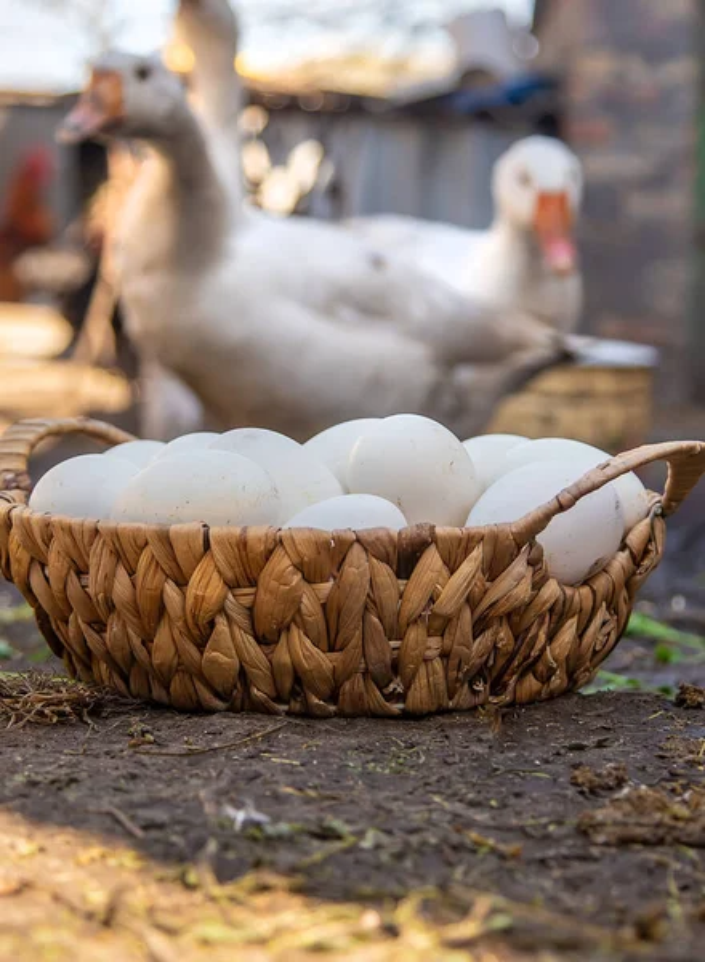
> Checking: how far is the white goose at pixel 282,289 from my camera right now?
2.45 m
